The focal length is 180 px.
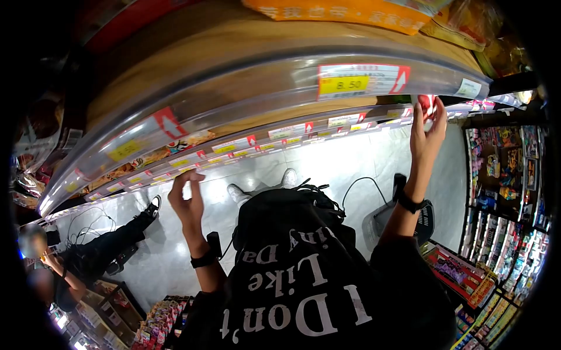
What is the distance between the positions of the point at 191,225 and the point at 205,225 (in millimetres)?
1351

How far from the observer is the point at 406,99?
1.021 feet

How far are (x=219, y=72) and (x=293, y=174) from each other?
4.467ft

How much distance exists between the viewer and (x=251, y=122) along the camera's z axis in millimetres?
339

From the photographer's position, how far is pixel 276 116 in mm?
344

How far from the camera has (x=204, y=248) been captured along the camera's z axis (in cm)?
37.2

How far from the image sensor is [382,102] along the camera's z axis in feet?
1.165

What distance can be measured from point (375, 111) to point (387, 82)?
278mm

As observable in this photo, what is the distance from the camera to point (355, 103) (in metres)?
0.357

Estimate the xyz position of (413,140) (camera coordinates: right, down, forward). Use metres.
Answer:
(0.253, -0.073, 0.277)

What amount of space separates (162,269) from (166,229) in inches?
25.25

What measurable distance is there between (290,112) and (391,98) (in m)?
0.256

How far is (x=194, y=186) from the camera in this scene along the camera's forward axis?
32.3cm

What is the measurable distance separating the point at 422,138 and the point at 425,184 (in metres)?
0.101

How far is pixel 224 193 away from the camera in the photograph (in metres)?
1.478

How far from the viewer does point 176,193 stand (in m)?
0.309

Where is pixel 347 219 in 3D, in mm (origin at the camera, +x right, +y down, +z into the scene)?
(587, 393, 1541)

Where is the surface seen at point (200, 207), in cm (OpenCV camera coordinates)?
(-17.3, 6.3, 34.3)
